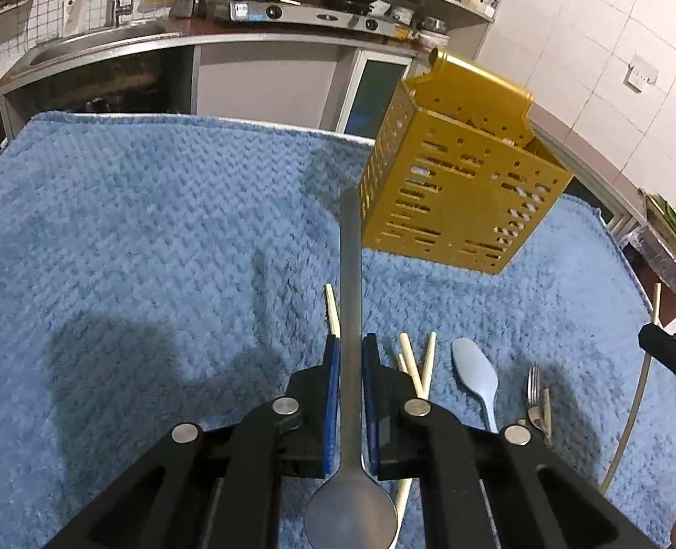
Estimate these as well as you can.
[request] Of the yellow perforated utensil basket at 460,192 and the grey metal spoon at 350,298, is the latter farther from the camera?
[reply] No
[request] Taking depth into account, what's the distance between the grey metal spoon at 350,298 and the fork at 535,395?
[reply] 19.9 cm
[request] Between the spot at pixel 436,179 and the blue textured cloth at 139,255, how far is it?
[reply] 22.6 cm
[request] Distance of the blue textured cloth at 139,255 from the lens?
[reply] 21.0 cm
[request] The spot at pixel 588,192 or the fork at 535,395: which one is nearer the camera?
[reply] The fork at 535,395
[request] What's the depth of the light-blue spoon at 476,377 in this frame?
[reply] 21.2 cm
